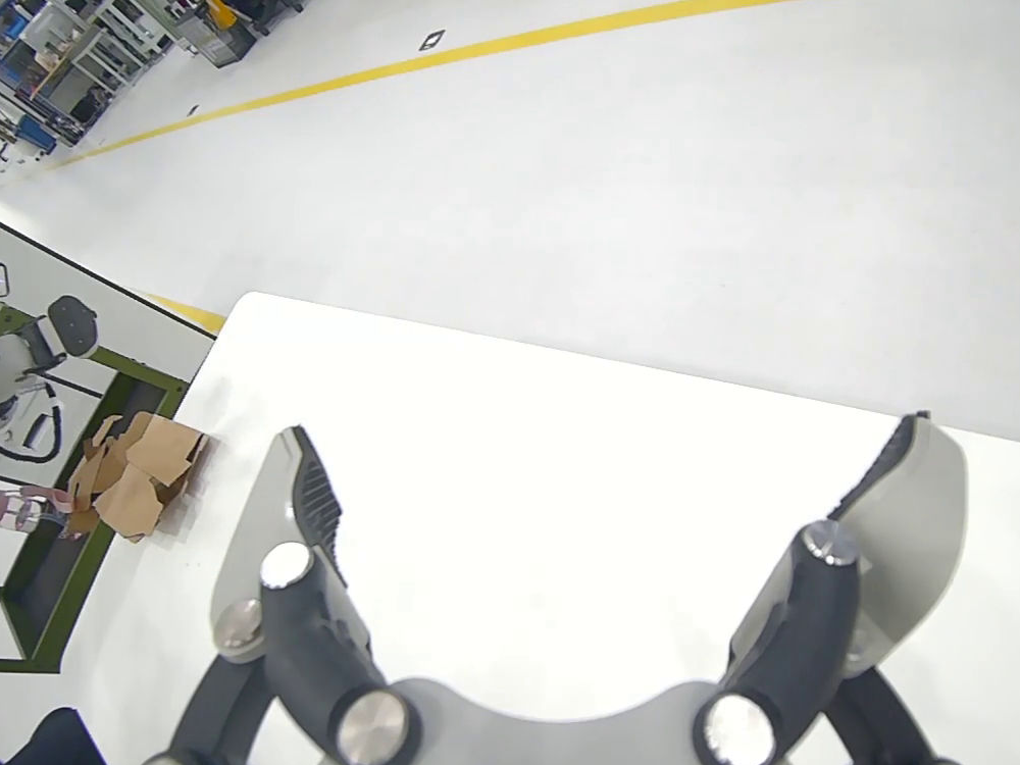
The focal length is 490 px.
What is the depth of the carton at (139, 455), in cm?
62.5
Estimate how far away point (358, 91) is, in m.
2.338
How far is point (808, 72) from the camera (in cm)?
124.5
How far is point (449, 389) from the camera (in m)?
0.476
